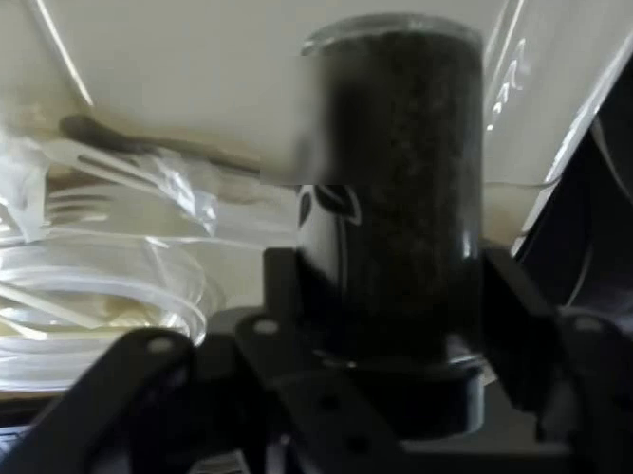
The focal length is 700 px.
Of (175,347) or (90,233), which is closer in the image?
(175,347)

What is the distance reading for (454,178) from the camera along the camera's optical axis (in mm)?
148

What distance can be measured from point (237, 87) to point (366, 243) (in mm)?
125

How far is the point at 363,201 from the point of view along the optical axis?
145mm

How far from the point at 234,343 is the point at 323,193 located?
0.140 ft

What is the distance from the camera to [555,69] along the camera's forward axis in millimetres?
269

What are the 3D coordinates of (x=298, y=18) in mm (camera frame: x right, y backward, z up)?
(-6, -226, 72)

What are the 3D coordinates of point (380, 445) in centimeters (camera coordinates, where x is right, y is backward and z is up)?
(0.8, -8.9, -2.6)

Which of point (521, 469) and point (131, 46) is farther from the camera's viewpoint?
point (131, 46)

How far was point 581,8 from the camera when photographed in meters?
0.241

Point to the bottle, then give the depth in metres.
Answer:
(402, 182), 0.144 metres

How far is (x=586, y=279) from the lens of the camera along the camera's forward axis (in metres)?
0.920

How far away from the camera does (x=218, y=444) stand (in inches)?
4.77

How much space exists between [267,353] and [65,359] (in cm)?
36.6

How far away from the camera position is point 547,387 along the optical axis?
131mm

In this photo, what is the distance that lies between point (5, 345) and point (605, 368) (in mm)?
381

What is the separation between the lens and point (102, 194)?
0.282 metres

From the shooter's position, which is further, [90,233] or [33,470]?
[90,233]
